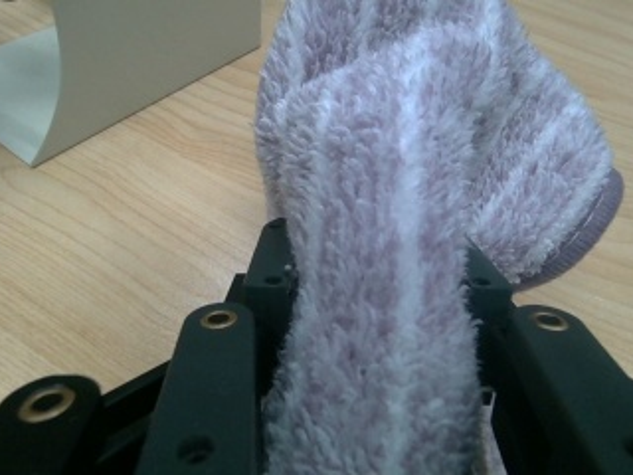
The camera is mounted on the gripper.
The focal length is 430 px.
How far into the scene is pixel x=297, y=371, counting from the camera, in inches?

Around 2.8 inches.

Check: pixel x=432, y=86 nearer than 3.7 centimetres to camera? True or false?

False

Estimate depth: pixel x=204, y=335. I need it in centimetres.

Somewhere near 6.8 centimetres.

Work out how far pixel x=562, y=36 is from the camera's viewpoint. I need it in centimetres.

Depth: 30.3 centimetres.

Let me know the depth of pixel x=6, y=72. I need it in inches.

I'd estimate 8.1 inches.

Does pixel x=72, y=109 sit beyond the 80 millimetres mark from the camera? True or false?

True

